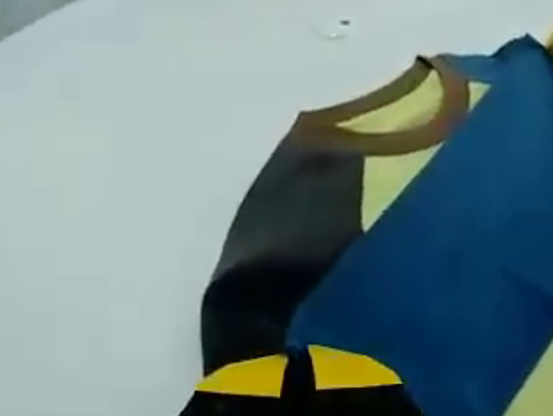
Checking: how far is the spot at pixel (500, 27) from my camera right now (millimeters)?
314 mm
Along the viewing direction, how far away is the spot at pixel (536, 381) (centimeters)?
11.0 cm
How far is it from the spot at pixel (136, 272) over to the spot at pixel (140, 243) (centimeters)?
1.8 cm
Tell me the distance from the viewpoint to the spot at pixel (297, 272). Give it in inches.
5.8 in
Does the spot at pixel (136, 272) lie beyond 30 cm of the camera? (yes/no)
No
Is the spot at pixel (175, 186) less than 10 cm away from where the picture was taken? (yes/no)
No
